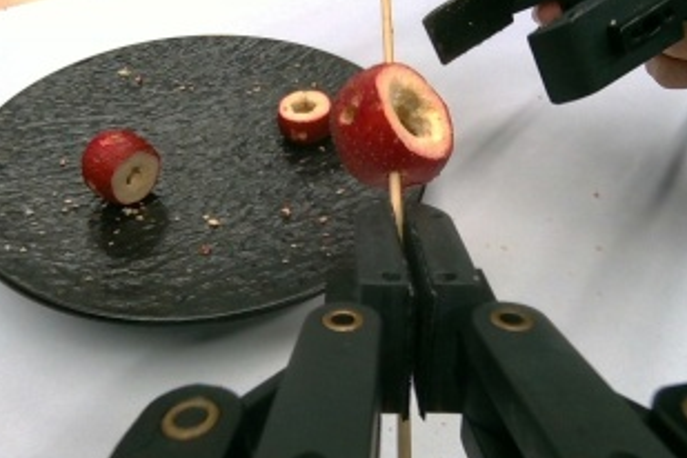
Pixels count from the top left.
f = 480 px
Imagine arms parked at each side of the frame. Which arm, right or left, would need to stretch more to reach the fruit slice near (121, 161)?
right
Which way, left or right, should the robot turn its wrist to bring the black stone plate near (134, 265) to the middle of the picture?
left
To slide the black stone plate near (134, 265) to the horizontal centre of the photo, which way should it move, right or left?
right
